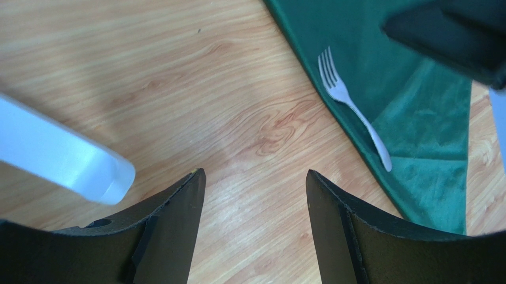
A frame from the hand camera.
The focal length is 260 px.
How far is the dark green napkin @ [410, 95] from my fingertips? A rough figure will do. Use a full sentence. Measured at the fingertips, my distance to the dark green napkin is 27 centimetres.
Please tell me the depth of the fork as seen from the camera. A rough figure will do. Use a full sentence. Seen from the camera, the fork lies at a depth of 26 centimetres.
Within 4 centimetres, is the end effector aimed at the fork? no
